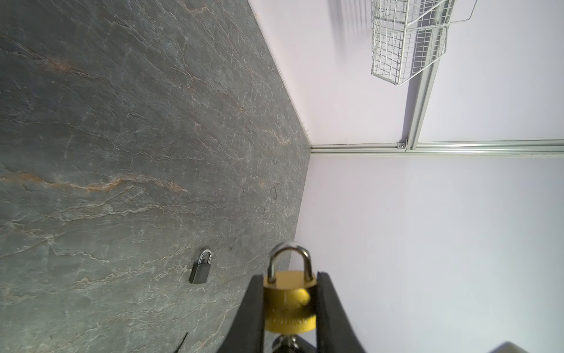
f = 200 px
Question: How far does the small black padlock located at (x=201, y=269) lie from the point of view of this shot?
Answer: 33.3 centimeters.

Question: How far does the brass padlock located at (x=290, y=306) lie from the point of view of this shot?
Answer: 7.5 centimeters.

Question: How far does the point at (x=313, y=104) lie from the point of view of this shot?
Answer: 71.4 centimeters.

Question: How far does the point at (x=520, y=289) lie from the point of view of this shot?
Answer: 52.9 centimeters.

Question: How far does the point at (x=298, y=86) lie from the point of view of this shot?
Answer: 65.9 centimeters.

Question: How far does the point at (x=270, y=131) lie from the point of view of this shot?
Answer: 54.5 centimeters.

